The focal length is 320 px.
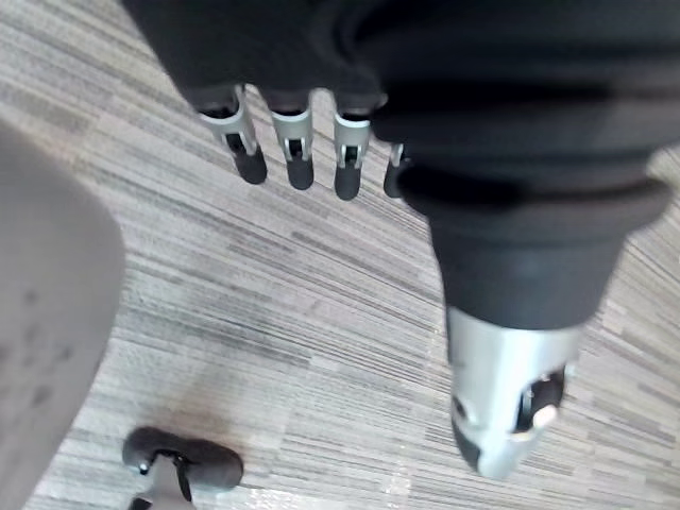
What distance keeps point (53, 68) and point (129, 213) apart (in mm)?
230

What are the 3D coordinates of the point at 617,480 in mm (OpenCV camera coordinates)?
(819, 651, 956)

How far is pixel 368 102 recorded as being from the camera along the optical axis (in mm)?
75

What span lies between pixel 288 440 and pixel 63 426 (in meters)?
0.478

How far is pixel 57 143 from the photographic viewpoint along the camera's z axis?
458 mm

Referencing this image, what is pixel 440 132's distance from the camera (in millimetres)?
59

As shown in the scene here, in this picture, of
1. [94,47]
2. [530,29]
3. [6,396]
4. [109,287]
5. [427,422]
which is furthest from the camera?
[427,422]

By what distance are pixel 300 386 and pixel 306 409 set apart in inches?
1.77

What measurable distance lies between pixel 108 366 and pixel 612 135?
59.8cm

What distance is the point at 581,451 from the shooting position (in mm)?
894

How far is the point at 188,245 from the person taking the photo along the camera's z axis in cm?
52.1

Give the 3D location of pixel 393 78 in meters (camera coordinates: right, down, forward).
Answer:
(0.009, -0.036, 0.061)

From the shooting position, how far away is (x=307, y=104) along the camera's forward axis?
154mm

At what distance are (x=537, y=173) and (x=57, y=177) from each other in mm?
187

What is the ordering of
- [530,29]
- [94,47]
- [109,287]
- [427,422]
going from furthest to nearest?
[427,422]
[94,47]
[109,287]
[530,29]

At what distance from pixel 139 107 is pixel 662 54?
623 mm

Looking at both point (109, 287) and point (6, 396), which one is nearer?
point (6, 396)

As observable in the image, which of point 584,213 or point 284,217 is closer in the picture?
point 584,213

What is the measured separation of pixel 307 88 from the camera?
0.248 feet

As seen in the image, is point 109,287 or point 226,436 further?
point 226,436

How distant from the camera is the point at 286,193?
0.592 meters

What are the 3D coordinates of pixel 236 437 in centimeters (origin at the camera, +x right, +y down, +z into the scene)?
(-18.6, 28.6, 53.5)

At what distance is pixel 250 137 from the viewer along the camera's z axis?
17.0 centimetres
